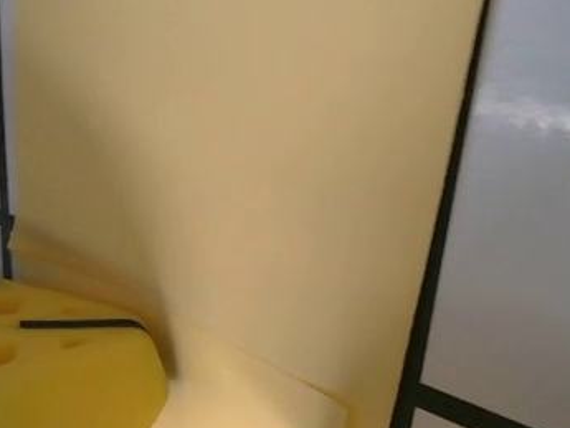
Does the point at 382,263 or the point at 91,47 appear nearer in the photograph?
the point at 382,263

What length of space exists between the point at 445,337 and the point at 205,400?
0.051m

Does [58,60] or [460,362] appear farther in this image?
[58,60]

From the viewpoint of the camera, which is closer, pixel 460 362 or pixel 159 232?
pixel 460 362

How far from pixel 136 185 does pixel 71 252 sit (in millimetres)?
26

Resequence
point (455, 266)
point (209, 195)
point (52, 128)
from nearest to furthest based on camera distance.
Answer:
point (455, 266) < point (209, 195) < point (52, 128)

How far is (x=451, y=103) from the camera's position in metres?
0.082

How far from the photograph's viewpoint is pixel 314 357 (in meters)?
0.102

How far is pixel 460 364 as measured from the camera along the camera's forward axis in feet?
0.289

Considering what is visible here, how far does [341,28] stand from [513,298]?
0.042m

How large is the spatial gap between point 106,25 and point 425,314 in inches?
2.91

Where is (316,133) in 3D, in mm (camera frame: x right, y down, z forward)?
(4, -12, 95)

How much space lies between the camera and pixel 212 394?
118mm

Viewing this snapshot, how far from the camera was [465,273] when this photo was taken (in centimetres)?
8.5

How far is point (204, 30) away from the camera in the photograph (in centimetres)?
10.3

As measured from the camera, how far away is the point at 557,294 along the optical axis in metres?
0.079

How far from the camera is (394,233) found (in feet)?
0.296

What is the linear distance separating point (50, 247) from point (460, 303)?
90 millimetres

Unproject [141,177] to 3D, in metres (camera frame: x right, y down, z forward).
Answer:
(-0.026, -0.006, 0.118)

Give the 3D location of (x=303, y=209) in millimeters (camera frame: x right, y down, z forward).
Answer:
(3, -1, 98)

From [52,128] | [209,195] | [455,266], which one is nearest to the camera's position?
[455,266]

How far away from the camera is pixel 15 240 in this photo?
145mm

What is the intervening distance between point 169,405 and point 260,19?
74 mm
